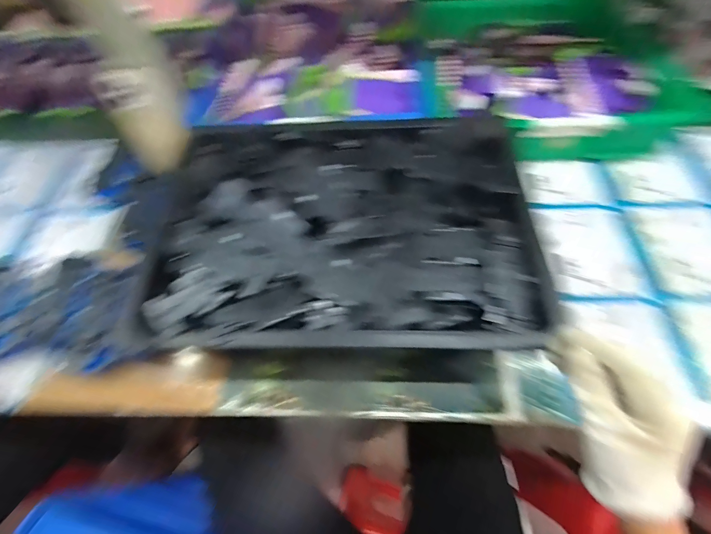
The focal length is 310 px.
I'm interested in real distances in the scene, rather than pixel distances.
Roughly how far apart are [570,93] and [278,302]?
557mm

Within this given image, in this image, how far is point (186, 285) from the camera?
32.0 centimetres

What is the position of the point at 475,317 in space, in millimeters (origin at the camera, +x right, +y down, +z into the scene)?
(127, 53, 331)

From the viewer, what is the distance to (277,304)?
0.32 meters

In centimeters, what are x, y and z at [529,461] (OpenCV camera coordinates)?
(34.6, 38.8, 62.5)

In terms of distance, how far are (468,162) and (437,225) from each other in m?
0.10

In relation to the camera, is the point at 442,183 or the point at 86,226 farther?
the point at 86,226

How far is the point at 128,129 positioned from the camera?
0.46 metres

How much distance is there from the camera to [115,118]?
0.45 metres

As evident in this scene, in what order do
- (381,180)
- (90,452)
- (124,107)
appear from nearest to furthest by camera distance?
1. (381,180)
2. (124,107)
3. (90,452)

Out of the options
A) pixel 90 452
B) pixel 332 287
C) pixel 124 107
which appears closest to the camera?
pixel 332 287

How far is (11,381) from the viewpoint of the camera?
39.7 cm

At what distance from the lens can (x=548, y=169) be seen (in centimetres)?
48.7

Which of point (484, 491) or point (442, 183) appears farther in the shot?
point (484, 491)

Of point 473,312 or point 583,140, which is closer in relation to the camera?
point 473,312

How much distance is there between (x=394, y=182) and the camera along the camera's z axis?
0.38 m

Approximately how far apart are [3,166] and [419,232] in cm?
77.3

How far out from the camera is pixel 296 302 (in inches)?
12.28

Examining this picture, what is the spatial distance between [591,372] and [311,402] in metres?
0.28

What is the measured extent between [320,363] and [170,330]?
0.17 meters

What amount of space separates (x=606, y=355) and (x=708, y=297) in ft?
1.00

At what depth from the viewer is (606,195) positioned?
18.37 inches

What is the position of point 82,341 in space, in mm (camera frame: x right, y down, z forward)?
(-320, 87, 367)
